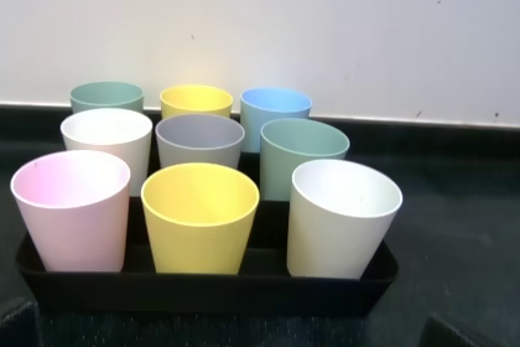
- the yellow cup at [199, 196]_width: 6.6 cm
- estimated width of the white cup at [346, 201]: 6.3 cm
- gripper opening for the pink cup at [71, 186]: 6.4 cm
